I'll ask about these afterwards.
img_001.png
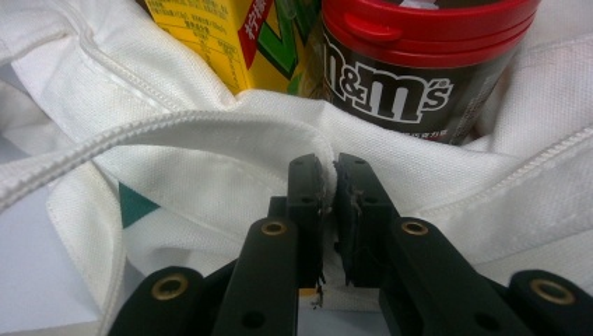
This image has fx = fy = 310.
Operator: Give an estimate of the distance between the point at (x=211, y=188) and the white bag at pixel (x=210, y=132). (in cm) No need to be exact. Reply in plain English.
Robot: Around 2cm, point to point.
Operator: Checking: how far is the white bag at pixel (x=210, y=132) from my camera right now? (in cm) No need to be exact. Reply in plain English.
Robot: I'd say 8cm.
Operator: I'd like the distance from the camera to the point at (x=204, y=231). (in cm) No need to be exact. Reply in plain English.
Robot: It's roughly 9cm from the lens.
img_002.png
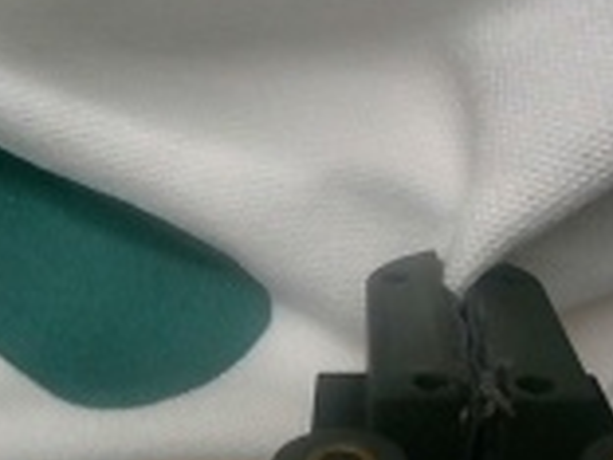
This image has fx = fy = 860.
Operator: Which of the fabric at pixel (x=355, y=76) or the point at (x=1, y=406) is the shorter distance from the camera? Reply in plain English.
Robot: The fabric at pixel (x=355, y=76) is closer.
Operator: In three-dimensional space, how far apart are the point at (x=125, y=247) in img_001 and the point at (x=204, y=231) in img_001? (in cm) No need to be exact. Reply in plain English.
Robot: That's roughly 3cm.
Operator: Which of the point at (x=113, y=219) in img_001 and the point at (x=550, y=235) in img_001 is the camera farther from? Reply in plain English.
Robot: The point at (x=113, y=219) in img_001 is further away.
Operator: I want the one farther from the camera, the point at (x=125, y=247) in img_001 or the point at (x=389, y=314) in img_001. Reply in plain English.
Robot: The point at (x=125, y=247) in img_001 is more distant.
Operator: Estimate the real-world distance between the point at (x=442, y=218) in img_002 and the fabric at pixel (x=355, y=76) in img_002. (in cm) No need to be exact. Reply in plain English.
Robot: Best guess: 3cm.
